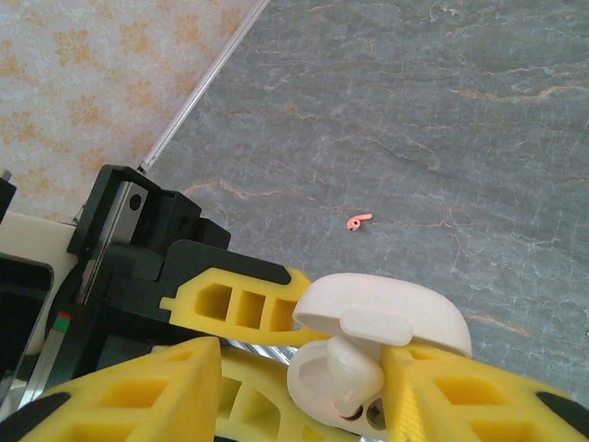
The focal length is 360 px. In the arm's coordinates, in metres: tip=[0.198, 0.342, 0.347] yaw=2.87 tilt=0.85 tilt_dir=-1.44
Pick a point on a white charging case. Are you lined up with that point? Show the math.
White charging case: pixel (383, 318)
Going straight down, the gripper lands at: (311, 352)
Gap right in the image ≈ 0.023 m
Gap up in the image ≈ 0.008 m
Image right, in the arm's axes = (cos(yaw), sin(yaw)) = (cos(2.87), sin(2.87)) = (-0.963, 0.268)
Image up, in the arm's axes = (-sin(yaw), cos(yaw)) = (-0.268, -0.963)
Move = gap right × image right + gap up × image up = 0.023 × (-0.963, 0.268) + 0.008 × (-0.268, -0.963) = (-0.024, -0.002) m
New position = tip + move = (0.198, 0.342) + (-0.024, -0.002) = (0.174, 0.340) m
Distance to move = √((-0.024)² + (-0.002)²) = 0.024 m
Lined up (within 0.02 m)? 0.024 ≥ 0.02, so no
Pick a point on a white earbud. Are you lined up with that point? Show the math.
White earbud: pixel (337, 373)
Going straight down, the gripper lands at: (311, 352)
Gap right in the image ≈ 0.010 m
Gap up in the image ≈ -0.005 m
Image right, in the arm's axes = (cos(yaw), sin(yaw)) = (cos(2.87), sin(2.87)) = (-0.963, 0.268)
Image up, in the arm's axes = (-sin(yaw), cos(yaw)) = (-0.268, -0.963)
Move = gap right × image right + gap up × image up = 0.010 × (-0.963, 0.268) + (-0.005) × (-0.268, -0.963) = (-0.008, 0.007) m
New position = tip + move = (0.198, 0.342) + (-0.008, 0.007) = (0.190, 0.349) m
Distance to move = √((-0.008)² + 0.007²) = 0.011 m
Lined up (within 0.02 m)? 0.011 < 0.02, so yes
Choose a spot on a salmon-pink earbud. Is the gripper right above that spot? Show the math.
Salmon-pink earbud: pixel (358, 221)
Going straight down, the gripper lands at: (311, 352)
Gap right in the image ≈ -0.064 m, after correcting for the viewing angle (in raw pixels, the point is right of the landing spot)
Gap up in the image ≈ 0.135 m
Image right, in the arm's axes = (cos(yaw), sin(yaw)) = (cos(2.87), sin(2.87)) = (-0.963, 0.268)
Image up, in the arm's axes = (-sin(yaw), cos(yaw)) = (-0.268, -0.963)
Move = gap right × image right + gap up × image up = -0.064 × (-0.963, 0.268) + 0.135 × (-0.268, -0.963) = (0.025, -0.147) m
New position = tip + move = (0.198, 0.342) + (0.025, -0.147) = (0.223, 0.195) m
Distance to move = √(0.025² + (-0.147)²) = 0.149 m
Lined up (within 0.02 m)? 0.149 ≥ 0.02, so no
